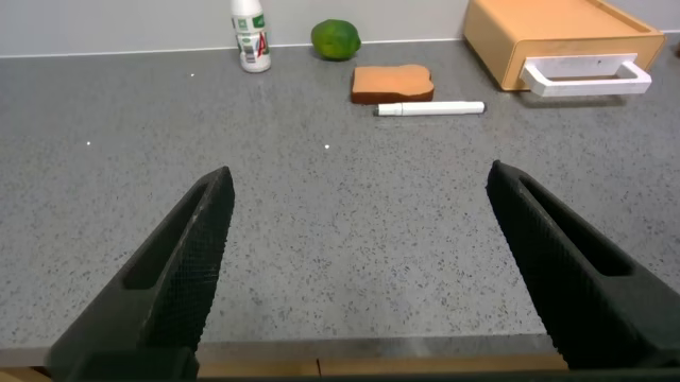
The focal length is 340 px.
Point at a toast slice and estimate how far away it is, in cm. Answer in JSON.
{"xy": [384, 84], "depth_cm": 48.1}
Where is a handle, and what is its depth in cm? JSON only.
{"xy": [565, 67], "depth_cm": 49.0}
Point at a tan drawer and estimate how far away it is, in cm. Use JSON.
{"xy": [517, 30], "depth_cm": 49.9}
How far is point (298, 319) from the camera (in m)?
0.282
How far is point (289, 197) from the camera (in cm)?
37.2
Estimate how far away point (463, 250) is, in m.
0.319
